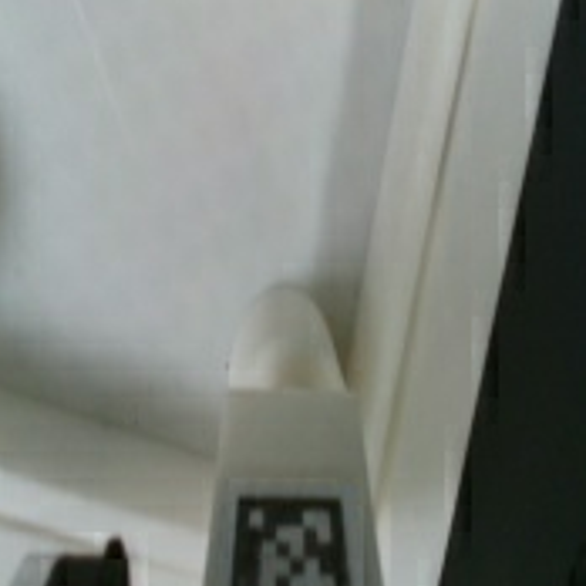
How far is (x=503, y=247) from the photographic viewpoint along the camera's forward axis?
5.36 inches

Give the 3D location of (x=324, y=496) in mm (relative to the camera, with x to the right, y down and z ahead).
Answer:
(6, 22, 100)

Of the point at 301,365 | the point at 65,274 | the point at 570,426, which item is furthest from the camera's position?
the point at 570,426

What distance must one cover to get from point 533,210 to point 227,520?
0.386 feet

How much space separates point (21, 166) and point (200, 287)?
0.050 m

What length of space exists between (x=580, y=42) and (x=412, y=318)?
0.076 m

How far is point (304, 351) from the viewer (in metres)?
0.134

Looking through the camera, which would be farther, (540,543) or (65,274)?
(540,543)

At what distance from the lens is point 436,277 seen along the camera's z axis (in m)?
0.136

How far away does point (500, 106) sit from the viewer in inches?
5.15

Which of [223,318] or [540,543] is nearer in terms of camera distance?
[223,318]

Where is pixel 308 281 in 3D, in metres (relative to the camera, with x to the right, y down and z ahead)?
(0.005, -0.002, 0.160)

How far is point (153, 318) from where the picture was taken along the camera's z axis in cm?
15.6

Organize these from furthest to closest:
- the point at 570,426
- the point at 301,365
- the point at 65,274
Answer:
1. the point at 570,426
2. the point at 65,274
3. the point at 301,365

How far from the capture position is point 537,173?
0.538ft

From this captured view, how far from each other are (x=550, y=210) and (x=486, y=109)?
0.050m

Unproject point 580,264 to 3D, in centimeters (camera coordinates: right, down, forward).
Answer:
(9.4, -0.5, 17.0)

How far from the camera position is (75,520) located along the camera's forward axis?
13.5 cm

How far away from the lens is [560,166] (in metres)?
0.164

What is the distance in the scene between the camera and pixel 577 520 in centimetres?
18.6

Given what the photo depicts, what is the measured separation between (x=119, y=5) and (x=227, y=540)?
0.090 m

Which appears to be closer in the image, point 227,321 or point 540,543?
point 227,321

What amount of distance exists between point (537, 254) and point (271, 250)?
0.085 metres
